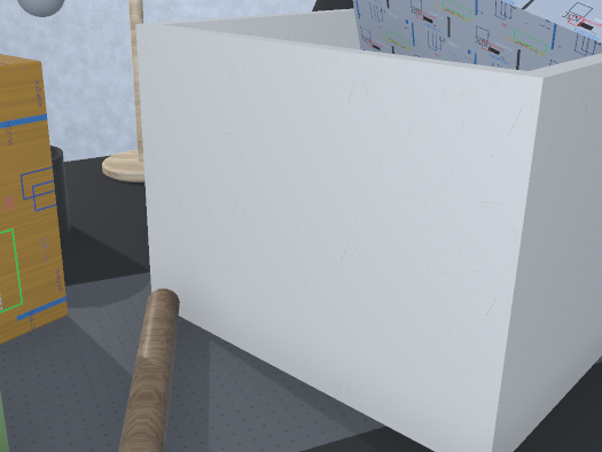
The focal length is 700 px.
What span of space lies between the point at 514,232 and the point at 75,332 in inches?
13.34

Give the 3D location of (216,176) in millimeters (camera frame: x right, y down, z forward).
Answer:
(-58, -34, 476)

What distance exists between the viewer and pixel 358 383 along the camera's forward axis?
43.7 centimetres

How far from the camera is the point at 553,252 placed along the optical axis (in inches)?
14.79

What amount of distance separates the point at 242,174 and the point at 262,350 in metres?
0.13

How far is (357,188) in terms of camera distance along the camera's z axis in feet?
1.30

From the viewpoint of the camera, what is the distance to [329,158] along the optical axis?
40.4cm

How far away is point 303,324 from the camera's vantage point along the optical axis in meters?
0.46

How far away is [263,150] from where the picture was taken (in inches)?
17.27

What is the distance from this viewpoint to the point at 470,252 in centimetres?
35.7

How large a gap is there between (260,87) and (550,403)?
268mm

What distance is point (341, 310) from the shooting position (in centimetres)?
43.0

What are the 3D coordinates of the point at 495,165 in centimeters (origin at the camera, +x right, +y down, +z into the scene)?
(9.3, -2.9, 33.4)

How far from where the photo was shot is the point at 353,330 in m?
0.43

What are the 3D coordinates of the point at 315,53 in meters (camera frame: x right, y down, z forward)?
(0.008, -0.097, 0.390)
